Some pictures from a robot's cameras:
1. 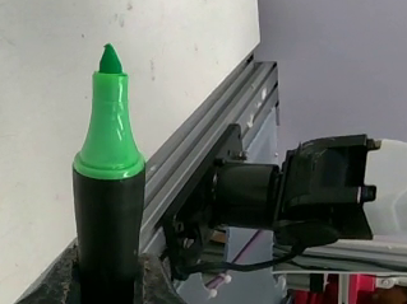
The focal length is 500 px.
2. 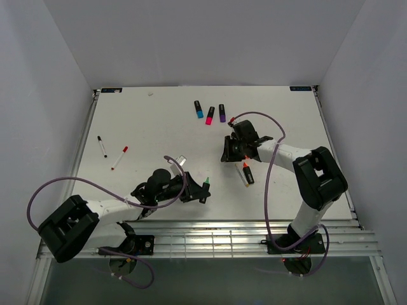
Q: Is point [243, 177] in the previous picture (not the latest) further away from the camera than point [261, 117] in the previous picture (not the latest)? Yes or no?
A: No.
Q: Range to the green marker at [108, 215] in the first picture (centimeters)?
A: 10.8 cm.
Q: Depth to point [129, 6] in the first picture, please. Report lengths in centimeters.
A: 33.9 cm.
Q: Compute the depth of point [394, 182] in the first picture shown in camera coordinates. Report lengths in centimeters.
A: 39.9 cm.
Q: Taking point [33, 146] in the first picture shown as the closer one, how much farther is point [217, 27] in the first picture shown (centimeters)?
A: 26.4 cm.
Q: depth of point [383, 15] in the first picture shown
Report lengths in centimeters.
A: 65.5 cm.
